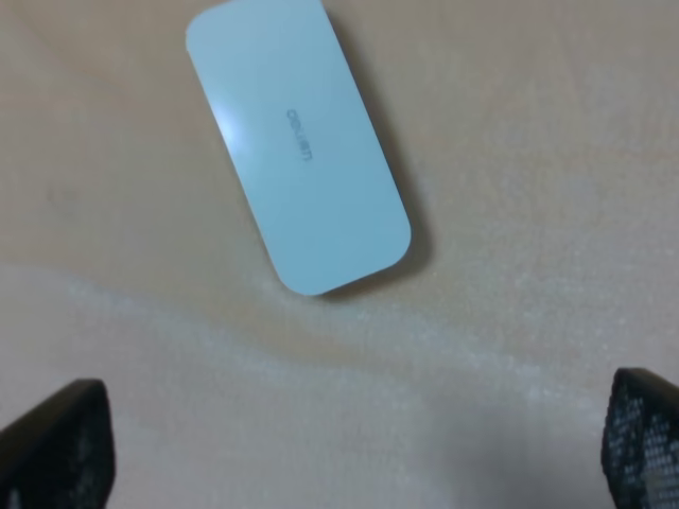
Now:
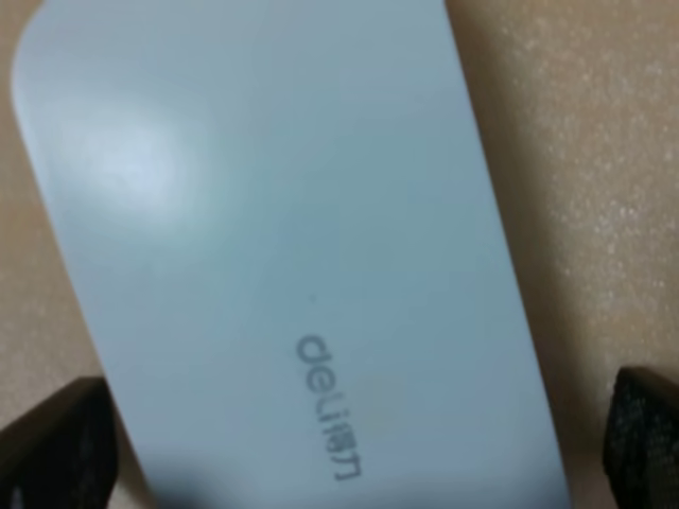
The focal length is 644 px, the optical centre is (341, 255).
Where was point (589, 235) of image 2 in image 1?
[394, 109]
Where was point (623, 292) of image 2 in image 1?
[411, 130]
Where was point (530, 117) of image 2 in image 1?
[365, 66]
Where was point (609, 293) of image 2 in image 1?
[406, 131]
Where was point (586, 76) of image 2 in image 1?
[383, 50]
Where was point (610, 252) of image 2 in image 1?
[404, 115]
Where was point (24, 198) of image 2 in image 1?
[174, 111]
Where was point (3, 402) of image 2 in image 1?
[165, 197]
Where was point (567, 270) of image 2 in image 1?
[388, 123]
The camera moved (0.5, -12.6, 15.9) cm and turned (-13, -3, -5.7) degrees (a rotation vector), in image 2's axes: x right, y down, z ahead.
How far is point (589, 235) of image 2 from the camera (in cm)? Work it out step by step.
Match in image 1: (394, 109)
Lens distortion: small
With the camera's turn undone = (394, 109) rotated by (13, 3, 5.7) degrees = (457, -49)
Parallax in y = -49 − 235 = -284 px
Pixels from centre = -49 − 255 = -304 px
Depth = (focal length × move down − pixels from centre × move ahead) / parallax = (644 × (-12.6) − (-304) × 15.9) / (-284) = (-8114.4 − (-4833.6)) / (-284) = -3280.8 / (-284) = 11.6 cm
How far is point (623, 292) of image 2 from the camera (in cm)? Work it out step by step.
Match in image 1: (411, 130)
Lens distortion: small
With the camera's turn undone = (411, 130) rotated by (13, 3, 5.7) degrees = (473, -23)
Parallax in y = -23 − 292 = -315 px
Pixels from centre = -23 − 255 = -278 px
Depth = (focal length × move down − pixels from centre × move ahead) / parallax = (644 × (-12.6) − (-278) × 15.9) / (-315) = (-8114.4 − (-4420.2)) / (-315) = -3694.2 / (-315) = 11.7 cm
